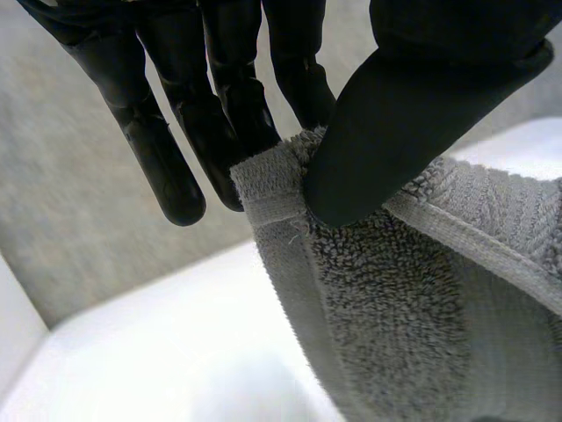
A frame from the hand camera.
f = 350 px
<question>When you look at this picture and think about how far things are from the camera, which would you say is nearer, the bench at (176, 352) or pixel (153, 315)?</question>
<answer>bench at (176, 352)</answer>
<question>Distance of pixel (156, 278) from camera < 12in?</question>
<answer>nope</answer>
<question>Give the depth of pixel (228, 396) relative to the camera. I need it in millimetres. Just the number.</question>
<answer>316</answer>
